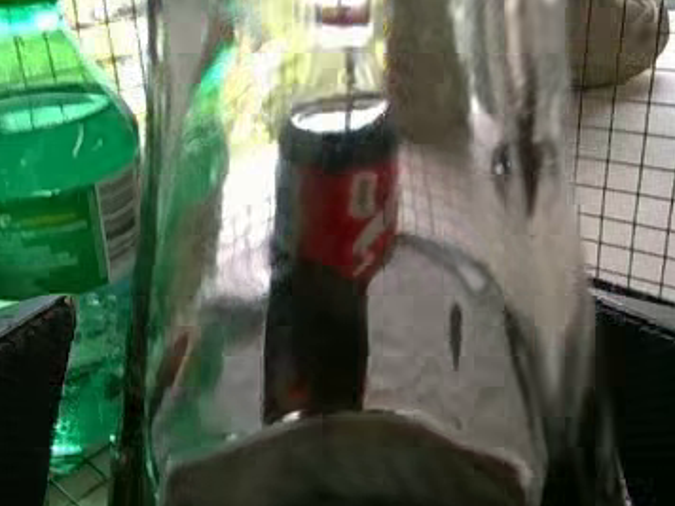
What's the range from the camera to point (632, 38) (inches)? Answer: Its depth is about 25 inches.
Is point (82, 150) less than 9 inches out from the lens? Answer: yes
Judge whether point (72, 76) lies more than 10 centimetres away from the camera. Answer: yes
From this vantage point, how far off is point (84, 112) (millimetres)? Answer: Roughly 189 millimetres from the viewpoint.
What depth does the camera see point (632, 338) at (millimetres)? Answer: Roughly 85 millimetres.
